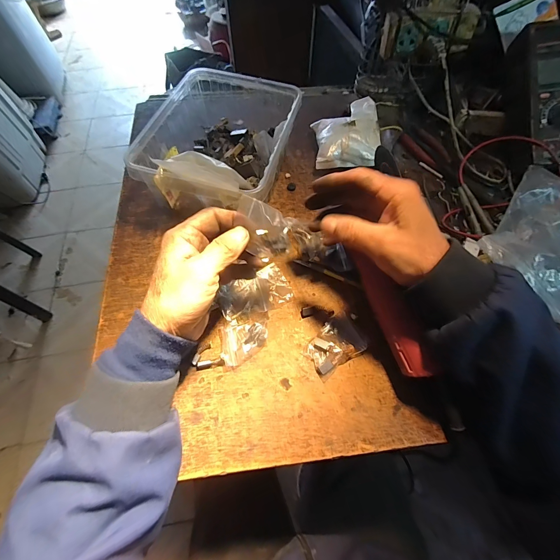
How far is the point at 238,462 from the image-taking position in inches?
11.24

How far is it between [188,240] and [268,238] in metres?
0.072

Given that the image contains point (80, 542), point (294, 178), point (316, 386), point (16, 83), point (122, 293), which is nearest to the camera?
point (80, 542)

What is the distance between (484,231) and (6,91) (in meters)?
2.048

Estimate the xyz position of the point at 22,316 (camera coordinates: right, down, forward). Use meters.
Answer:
(-1.019, 0.145, 1.153)

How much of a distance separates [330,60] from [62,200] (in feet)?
4.676

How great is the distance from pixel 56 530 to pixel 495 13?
81.5cm

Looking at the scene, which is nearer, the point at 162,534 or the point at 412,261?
the point at 412,261

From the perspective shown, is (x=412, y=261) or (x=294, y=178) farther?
(x=294, y=178)

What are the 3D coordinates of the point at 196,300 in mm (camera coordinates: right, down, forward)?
(-67, 17, 234)

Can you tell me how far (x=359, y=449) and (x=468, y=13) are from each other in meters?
0.610

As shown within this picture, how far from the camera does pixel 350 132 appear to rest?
1.435 ft

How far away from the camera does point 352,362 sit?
13.14 inches

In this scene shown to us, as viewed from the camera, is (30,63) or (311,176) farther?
(30,63)

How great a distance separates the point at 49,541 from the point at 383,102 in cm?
71.9

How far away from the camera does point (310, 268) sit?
383 millimetres

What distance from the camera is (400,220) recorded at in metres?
0.245

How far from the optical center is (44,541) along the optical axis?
20.1cm

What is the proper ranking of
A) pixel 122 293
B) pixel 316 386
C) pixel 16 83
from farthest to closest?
1. pixel 16 83
2. pixel 122 293
3. pixel 316 386

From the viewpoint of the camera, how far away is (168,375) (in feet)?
0.837

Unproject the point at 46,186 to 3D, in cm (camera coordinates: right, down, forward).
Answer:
(-119.7, -47.8, 149.5)

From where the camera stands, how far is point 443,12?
1.392ft

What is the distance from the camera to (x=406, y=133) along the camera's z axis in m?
0.505
